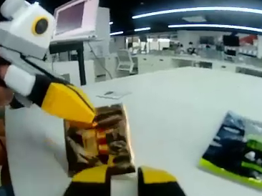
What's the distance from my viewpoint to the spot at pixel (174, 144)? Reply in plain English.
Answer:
The spot at pixel (174, 144) lies at roughly 6.9 inches from the camera.
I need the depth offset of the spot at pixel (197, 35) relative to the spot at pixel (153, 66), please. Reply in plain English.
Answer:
Compared with the spot at pixel (153, 66), the spot at pixel (197, 35) is farther from the lens by 74.3 inches.
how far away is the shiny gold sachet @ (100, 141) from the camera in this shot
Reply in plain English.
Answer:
The shiny gold sachet @ (100, 141) is at a depth of 5.1 inches.
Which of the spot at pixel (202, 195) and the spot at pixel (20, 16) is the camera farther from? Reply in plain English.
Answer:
Out of the spot at pixel (202, 195) and the spot at pixel (20, 16), the one further from the camera is the spot at pixel (20, 16).
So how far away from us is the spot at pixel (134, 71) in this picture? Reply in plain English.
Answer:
Looking through the camera, the spot at pixel (134, 71) is about 136.3 inches away.
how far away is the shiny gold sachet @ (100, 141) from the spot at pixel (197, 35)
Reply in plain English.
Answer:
A straight line from the spot at pixel (197, 35) to the shiny gold sachet @ (100, 141) would be 226.8 inches long.
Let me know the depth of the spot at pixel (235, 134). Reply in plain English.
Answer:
From the viewpoint of this photo, the spot at pixel (235, 134) is 6.5 inches away.
